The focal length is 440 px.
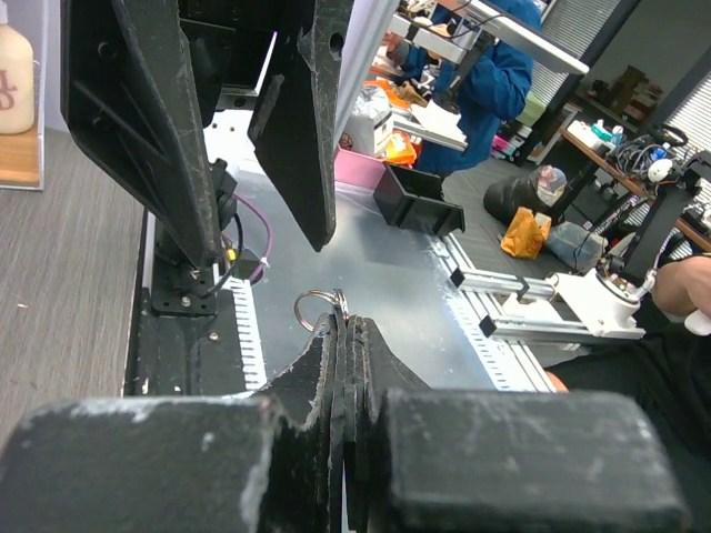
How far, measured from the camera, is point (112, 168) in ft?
0.532

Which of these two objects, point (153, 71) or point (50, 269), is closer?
point (153, 71)

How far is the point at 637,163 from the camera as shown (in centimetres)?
237.8

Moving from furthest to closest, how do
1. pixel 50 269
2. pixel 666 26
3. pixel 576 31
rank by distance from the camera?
pixel 576 31 > pixel 666 26 > pixel 50 269

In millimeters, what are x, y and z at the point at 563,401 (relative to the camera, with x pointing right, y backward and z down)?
(16, -34, 11)

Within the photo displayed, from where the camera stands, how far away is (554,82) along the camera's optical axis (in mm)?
4208

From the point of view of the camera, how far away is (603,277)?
832 mm

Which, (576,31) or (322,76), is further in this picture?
(576,31)

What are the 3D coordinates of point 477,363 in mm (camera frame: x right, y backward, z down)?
(178, -644, 140)

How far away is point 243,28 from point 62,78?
69mm

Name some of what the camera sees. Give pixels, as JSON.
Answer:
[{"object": "keyring", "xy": [317, 305]}]

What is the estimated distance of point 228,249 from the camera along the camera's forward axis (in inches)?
23.76

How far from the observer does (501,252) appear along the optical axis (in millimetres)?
2969

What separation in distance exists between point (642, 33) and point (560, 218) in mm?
2254

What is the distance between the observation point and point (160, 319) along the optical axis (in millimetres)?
475

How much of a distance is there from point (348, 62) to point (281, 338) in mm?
495

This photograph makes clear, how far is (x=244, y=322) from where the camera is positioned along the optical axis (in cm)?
52.0

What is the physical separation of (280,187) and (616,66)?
5.087m
